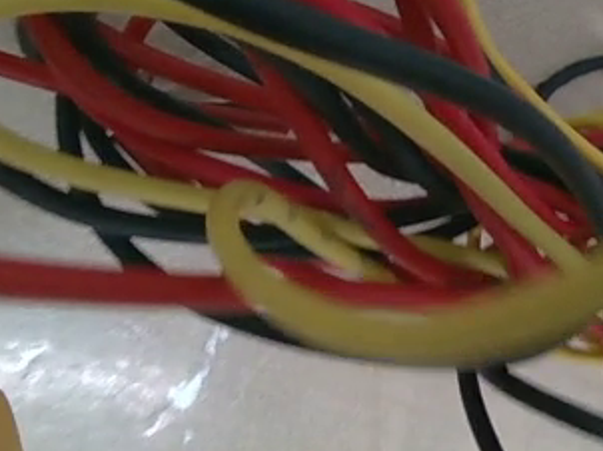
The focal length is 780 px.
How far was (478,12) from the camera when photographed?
0.15 m

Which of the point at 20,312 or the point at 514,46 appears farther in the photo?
the point at 514,46

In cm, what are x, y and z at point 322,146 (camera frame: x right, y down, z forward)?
(0.2, -0.8, 8.3)

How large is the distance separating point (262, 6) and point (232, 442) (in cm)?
12.6

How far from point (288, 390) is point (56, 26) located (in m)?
0.11

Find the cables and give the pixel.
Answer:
(356, 154)

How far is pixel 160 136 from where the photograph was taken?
3.49 inches

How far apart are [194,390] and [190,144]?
0.08 metres

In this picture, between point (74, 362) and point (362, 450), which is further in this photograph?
point (362, 450)

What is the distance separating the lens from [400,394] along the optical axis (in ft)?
0.60

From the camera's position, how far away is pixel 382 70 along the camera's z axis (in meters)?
0.06

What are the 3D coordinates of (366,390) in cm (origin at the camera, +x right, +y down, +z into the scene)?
(1.5, 3.6, 17.9)

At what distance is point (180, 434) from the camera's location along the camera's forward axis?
0.529ft

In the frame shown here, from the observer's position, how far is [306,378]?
170 millimetres

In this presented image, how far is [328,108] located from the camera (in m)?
0.08

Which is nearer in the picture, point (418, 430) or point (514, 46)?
point (514, 46)

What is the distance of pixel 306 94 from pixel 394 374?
0.379 feet

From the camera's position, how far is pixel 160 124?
0.09 meters
